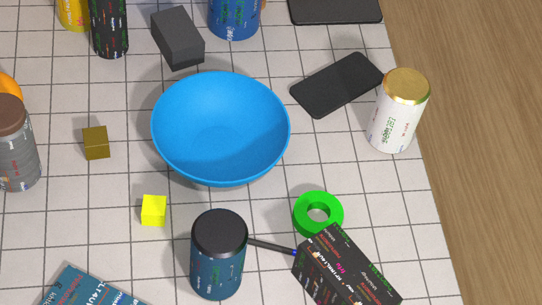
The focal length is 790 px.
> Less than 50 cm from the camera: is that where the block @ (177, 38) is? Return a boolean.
false
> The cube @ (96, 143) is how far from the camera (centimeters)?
107 cm
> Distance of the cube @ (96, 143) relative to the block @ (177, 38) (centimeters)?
21 cm
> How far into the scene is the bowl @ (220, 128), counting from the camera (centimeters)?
114 cm
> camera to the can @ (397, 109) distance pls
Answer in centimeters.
106 cm
